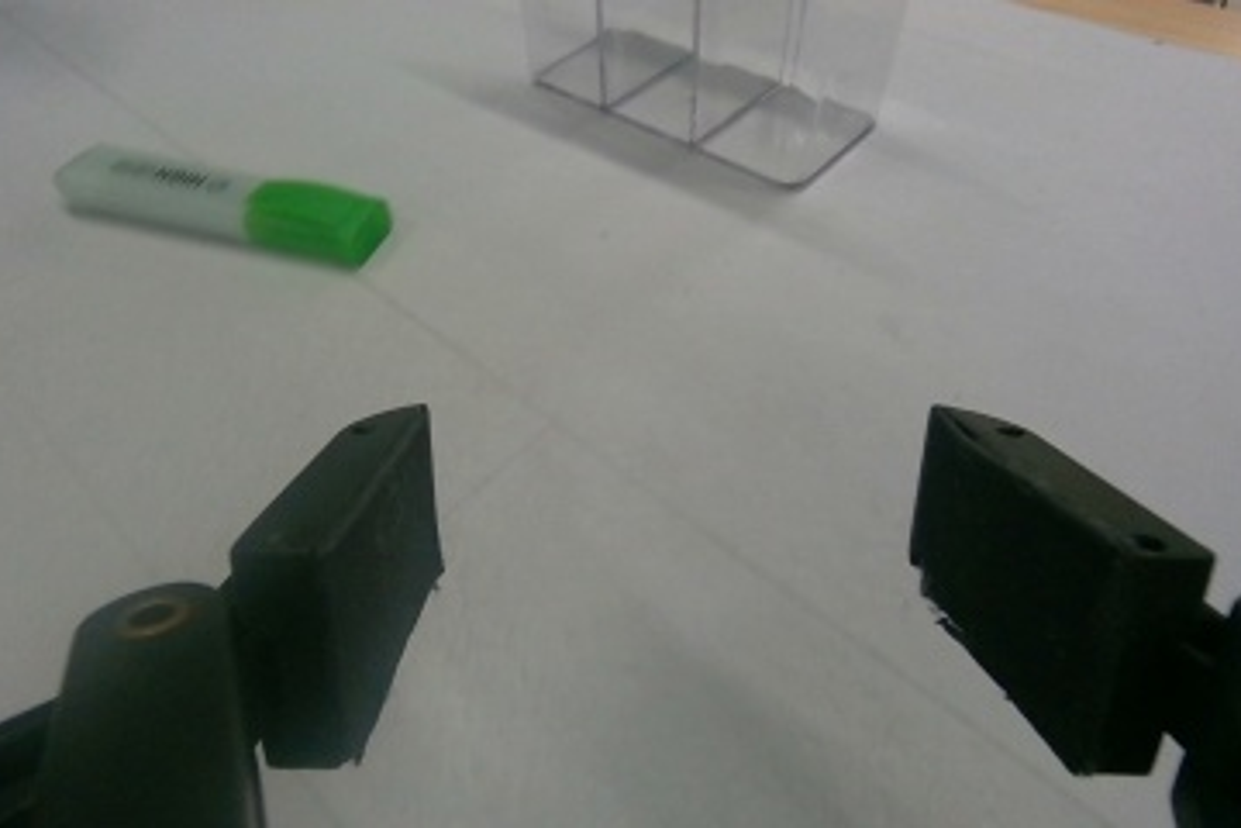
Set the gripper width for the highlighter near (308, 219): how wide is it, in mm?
approximately 22 mm
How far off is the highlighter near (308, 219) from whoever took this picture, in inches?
approximately 9.1 in
